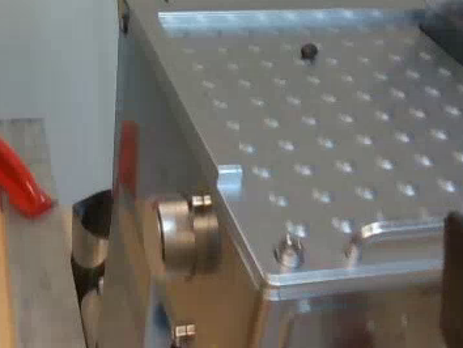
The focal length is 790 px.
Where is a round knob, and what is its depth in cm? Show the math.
Location: (179, 225)
Endpoints: (177, 196), (185, 275)
Size in pixels = √((185 − 177)² + (275 − 196)²) = 79 px
Real size ≈ 3.3 cm
Depth = focal length × real size / size in pixels = 790 × 3.3 / 79 = 33.0 cm
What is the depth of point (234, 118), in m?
0.337
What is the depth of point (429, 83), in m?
0.384
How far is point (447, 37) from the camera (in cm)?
41.6
